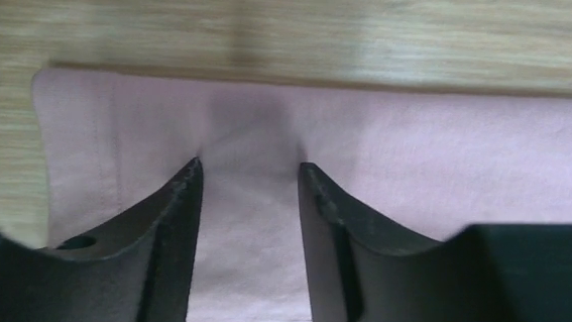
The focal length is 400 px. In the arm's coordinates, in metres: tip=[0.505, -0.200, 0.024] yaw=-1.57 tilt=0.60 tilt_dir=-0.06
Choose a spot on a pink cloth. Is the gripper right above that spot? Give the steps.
Pink cloth: pixel (444, 164)
Spot straight below the gripper: (253, 166)
Error right in the picture ≈ 0.076 m
Error up in the picture ≈ 0.000 m
Picture right, in the arm's axes = (cos(yaw), sin(yaw)) = (cos(-1.57), sin(-1.57)) = (0.001, -1.000)
Picture up, in the arm's axes = (-sin(yaw), cos(yaw)) = (1.000, 0.001)
Move = error right × picture right + error up × picture up = 0.076 × (0.001, -1.000) + 0.000 × (1.000, 0.001) = (0.000, -0.076) m
Target = tip + move = (0.505, -0.200) + (0.000, -0.076) = (0.505, -0.276) m
Length of the move = √(0.000² + (-0.076)²) = 0.076 m
Lined up (within 0.02 m)? 0.076 ≥ 0.02, so no
